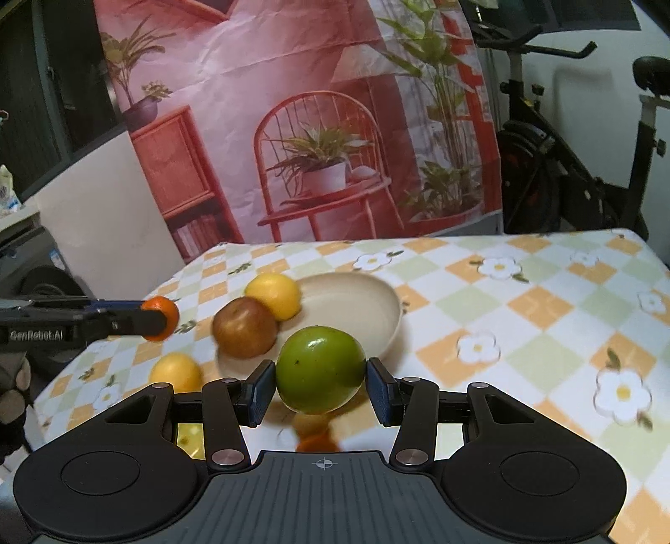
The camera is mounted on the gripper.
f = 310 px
Q1. Now find how far the surface at (284, 136) is from the surface at (222, 426). [inches] Number only.
A1. 37.1

Q2. Is the surface at (222, 426) farther from the camera than the surface at (284, 136)? Write 1 for yes and 0 for no.
A2. 0

Q3. I want to know how far the surface at (402, 120) is from the camera. [inches] Number only.
A3. 35.8

Q4. For the log: distance between the surface at (221, 118) and the surface at (468, 101), in inches? Number only.
A4. 34.3

Q5. Estimate the distance that separates the surface at (402, 120) and the surface at (105, 120). [inches] Number only.
A5. 51.7

Q6. Depth estimate for the surface at (178, 199), please. [inches] Number only.
A6. 33.9

Q7. How far is the surface at (468, 101) from where the picture was taken, in inches? Number only.
A7. 35.7

